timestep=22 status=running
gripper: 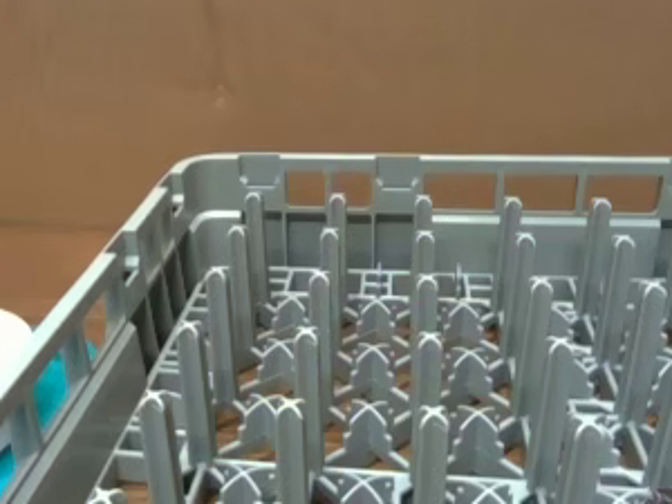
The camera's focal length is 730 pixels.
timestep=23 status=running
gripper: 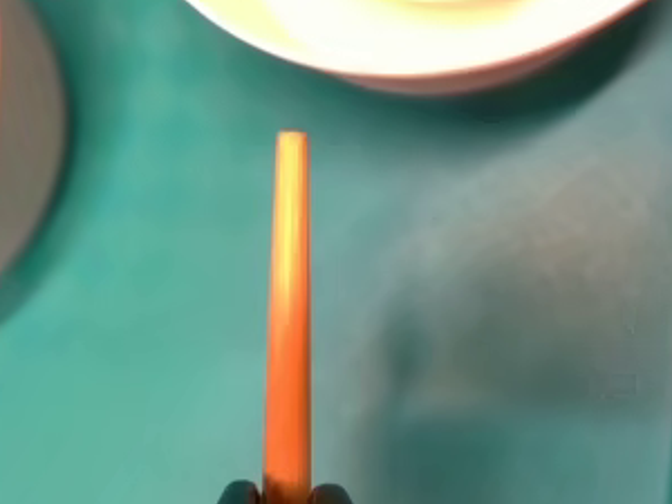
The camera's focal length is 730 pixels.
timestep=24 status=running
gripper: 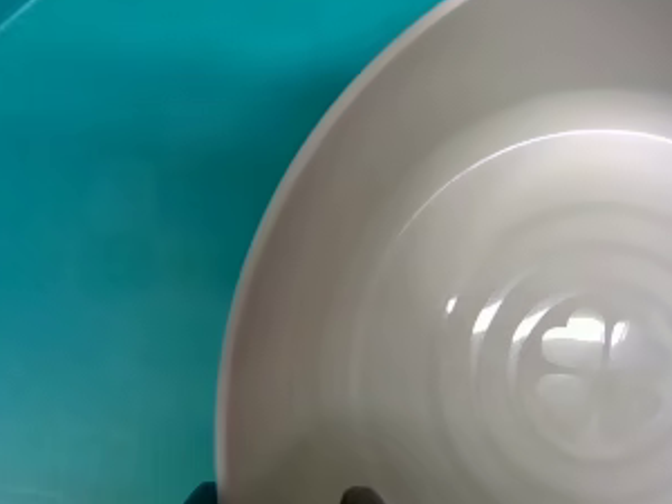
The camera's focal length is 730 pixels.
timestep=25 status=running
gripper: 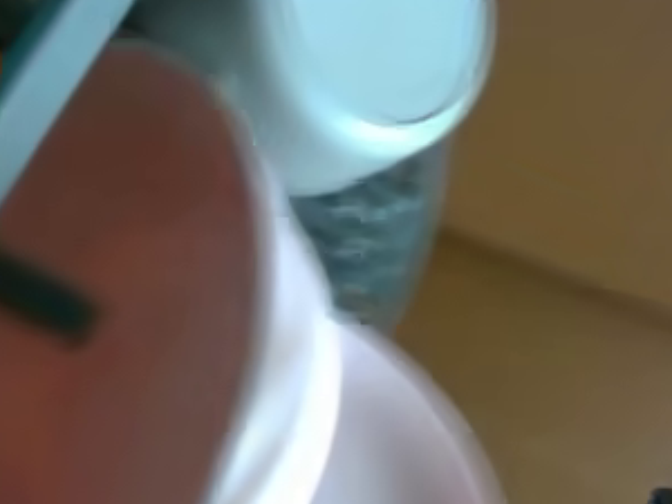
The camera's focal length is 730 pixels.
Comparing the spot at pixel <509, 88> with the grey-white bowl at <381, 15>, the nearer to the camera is the grey-white bowl at <381, 15>.
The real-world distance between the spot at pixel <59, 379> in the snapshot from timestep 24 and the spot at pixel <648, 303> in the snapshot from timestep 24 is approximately 10 centimeters.
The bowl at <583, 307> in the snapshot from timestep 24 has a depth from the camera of 12 centimeters.
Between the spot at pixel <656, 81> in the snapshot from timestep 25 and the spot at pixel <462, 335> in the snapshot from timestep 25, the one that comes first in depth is the spot at pixel <656, 81> in the snapshot from timestep 25.
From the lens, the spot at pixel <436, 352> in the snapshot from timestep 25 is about 76 centimeters away.
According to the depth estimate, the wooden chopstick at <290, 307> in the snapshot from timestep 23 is 10 centimeters from the camera.
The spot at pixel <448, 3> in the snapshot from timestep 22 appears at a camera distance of 55 centimeters.
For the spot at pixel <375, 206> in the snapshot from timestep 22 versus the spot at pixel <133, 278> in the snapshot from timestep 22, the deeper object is the spot at pixel <375, 206> in the snapshot from timestep 22.
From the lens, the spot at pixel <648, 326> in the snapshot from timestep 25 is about 75 centimeters away.
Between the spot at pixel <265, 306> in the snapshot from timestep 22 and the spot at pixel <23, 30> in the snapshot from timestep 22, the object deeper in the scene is the spot at pixel <23, 30> in the snapshot from timestep 22.
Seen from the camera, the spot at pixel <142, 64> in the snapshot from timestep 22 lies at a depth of 59 centimeters.
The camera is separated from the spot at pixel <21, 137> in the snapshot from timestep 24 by 13 centimeters.
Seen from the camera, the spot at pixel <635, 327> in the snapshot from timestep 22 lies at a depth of 36 centimeters.
